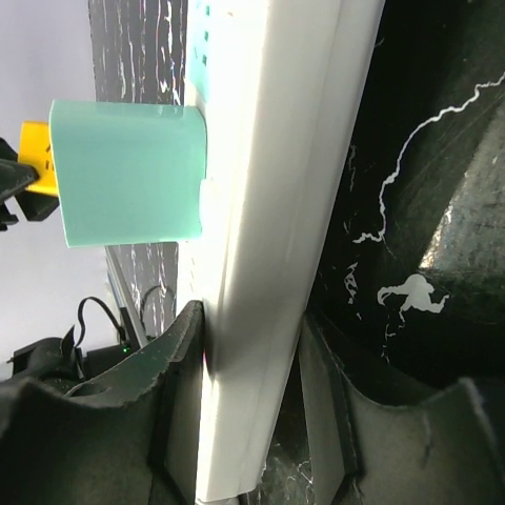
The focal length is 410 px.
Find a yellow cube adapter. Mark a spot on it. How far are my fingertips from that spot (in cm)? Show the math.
Where the fingertips would meet: at (254, 310), depth ≈ 14.9 cm
Yellow cube adapter: at (35, 139), depth ≈ 34.6 cm
Forward = object depth − fingertip depth = 34.6 − 14.9 = 19.7 cm
Right of the fingertips ≈ -18.8 cm
Down from the fingertips ≈ -11.9 cm
Distance = √(forward² + right² + down²) = √(19.7² + (-18.8)² + (-11.9)²) = 29.7 cm
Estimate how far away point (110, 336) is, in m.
0.92
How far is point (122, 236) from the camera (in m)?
0.13
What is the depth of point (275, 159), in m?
0.09
